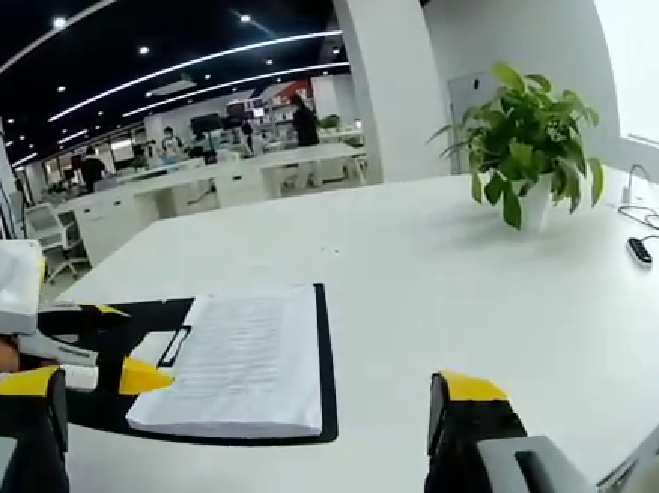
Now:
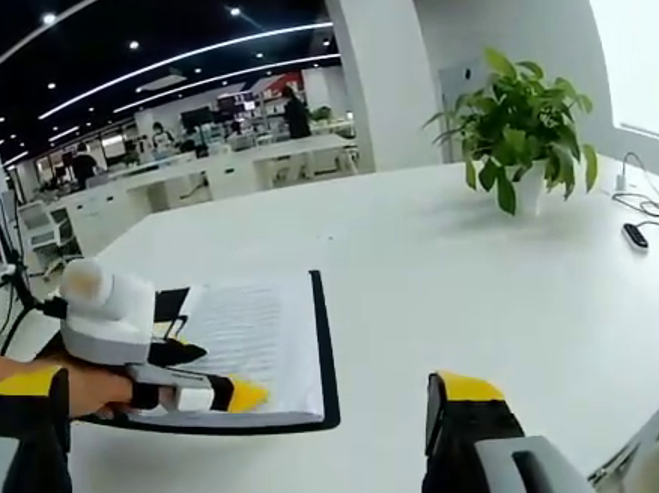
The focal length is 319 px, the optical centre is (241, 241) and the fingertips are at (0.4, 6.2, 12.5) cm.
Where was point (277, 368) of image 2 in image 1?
[277, 381]
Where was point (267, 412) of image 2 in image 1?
[265, 424]
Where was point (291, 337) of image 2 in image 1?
[292, 350]
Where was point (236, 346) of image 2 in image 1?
[239, 357]
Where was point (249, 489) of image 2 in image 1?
out of view
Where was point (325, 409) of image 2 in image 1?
[323, 423]
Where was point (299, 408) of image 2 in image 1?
[297, 420]
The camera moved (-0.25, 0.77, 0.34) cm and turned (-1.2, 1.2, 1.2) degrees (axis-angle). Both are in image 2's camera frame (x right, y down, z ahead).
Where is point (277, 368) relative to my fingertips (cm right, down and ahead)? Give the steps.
Match in image 1: (277, 381)
Lens distortion: small
Without the rotation = (277, 381) rotated by (1.2, -1.2, -1.2) degrees = (273, 372)
Disparity in x = 273 - 277 = -4 px, too small to triangulate
Depth by eye ~ 32.5 cm
Right of the camera ~ 3.9 cm
Down from the camera ~ 13.9 cm
From the fingertips = (right, down, depth) - fingertips = (3.9, 13.9, 32.5) - (0.4, 6.2, 12.5) = (3.5, 7.7, 20.0) cm
Between the fingers? no
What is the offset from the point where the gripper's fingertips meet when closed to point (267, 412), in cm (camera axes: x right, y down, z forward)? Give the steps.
Match in image 1: (265, 424)
Lens distortion: too large to triangulate
Depth by eye ~ 26.9 cm
Right of the camera ~ 2.4 cm
Down from the camera ~ 16.2 cm
From the fingertips = (right, down, depth) - fingertips = (2.4, 16.2, 26.9) - (0.4, 6.2, 12.5) = (2.0, 10.0, 14.4) cm
Between the fingers? no
